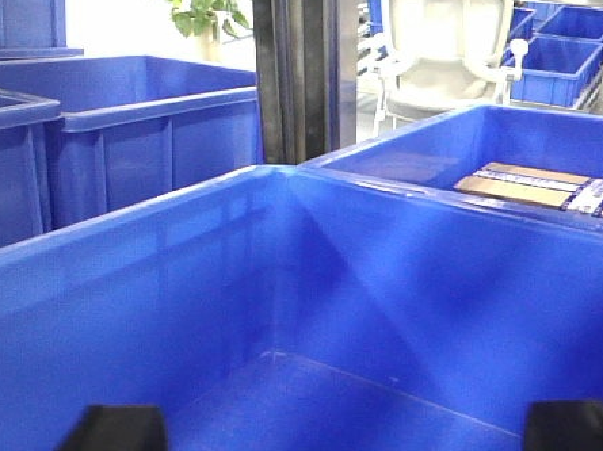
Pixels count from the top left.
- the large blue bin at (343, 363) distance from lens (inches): 20.6
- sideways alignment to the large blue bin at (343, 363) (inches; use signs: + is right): +0.3
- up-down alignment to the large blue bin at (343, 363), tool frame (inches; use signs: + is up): -7.3
